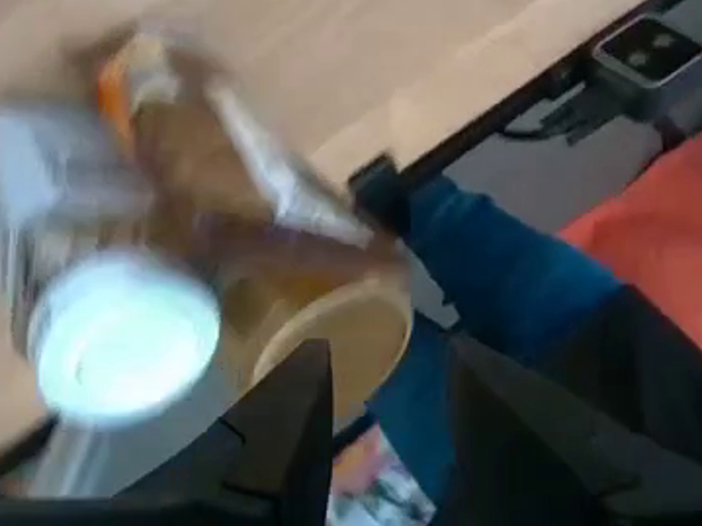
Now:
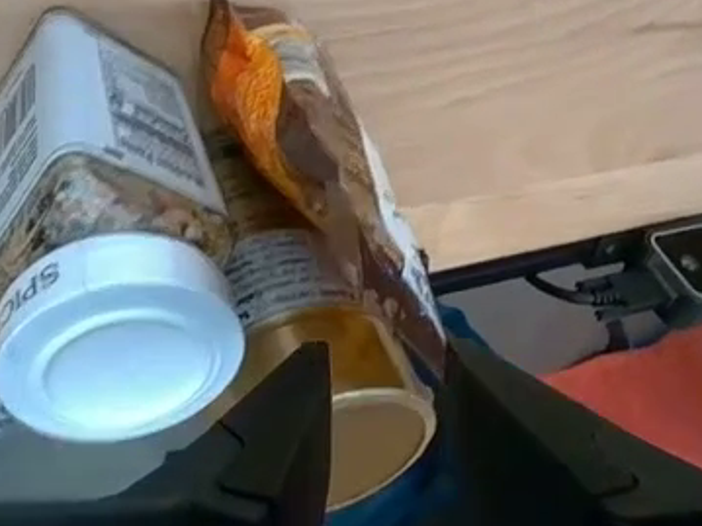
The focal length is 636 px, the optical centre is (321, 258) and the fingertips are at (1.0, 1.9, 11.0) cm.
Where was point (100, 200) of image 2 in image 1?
[62, 245]
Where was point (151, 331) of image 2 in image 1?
[136, 321]
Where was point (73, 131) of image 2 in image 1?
[26, 203]
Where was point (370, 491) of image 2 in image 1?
[381, 381]
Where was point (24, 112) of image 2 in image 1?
out of view
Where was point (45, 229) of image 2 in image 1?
[37, 280]
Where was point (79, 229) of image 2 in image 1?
[59, 269]
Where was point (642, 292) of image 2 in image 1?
[602, 103]
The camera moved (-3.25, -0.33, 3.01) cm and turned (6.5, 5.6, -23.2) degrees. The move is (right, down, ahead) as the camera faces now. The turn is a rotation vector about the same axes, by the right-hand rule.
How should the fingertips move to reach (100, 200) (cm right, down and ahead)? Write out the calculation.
In image 1: (62, 245)
Lens distortion: small
Corrected for the turn = (62, 245) rotated by (-6.5, -5.6, 23.2) degrees = (2, 198)
Parallax in x = 2 - 100 = -98 px
Pixels from centre = 2 - 321 = -319 px
Depth = (focal length · move right - pixels from centre · move ahead) / parallax = (636 · (-3.25) - (-319) · 3.01) / (-98) = (-2067 - (-960.19)) / (-98) = -1106.81 / (-98) = 11.3 cm
Right of the camera = (x - centre x) · depth / focal length = (100 - 321) · 11.3 / 636 = -3.9 cm
Down from the camera = (y - centre y) · depth / focal length = (200 - 258) · 11.3 / 636 = -1.0 cm
From the fingertips = (right, down, depth) - fingertips = (-3.9, -1.0, 11.3) - (1.0, 1.9, 11.0) = (-4.9, -2.9, 0.3) cm
Between the fingers? no
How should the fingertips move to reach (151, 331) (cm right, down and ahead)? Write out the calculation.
In image 1: (136, 321)
Lens distortion: small
Corrected for the turn = (136, 321) rotated by (-6.5, -5.6, 23.2) degrees = (40, 301)
Parallax in x = 40 - 151 = -111 px
Pixels from centre = 40 - 321 = -281 px
Depth = (focal length · move right - pixels from centre · move ahead) / parallax = (636 · (-3.25) - (-281) · 3.01) / (-111) = (-2067 - (-845.81)) / (-111) = -1221.19 / (-111) = 11.0 cm
Right of the camera = (x - centre x) · depth / focal length = (151 - 321) · 11.0 / 636 = -2.9 cm
Down from the camera = (y - centre y) · depth / focal length = (331 - 258) · 11.0 / 636 = 1.3 cm
From the fingertips = (right, down, depth) - fingertips = (-2.9, 1.3, 11.0) - (1.0, 1.9, 11.0) = (-3.9, -0.6, 0.0) cm
Between the fingers? maybe
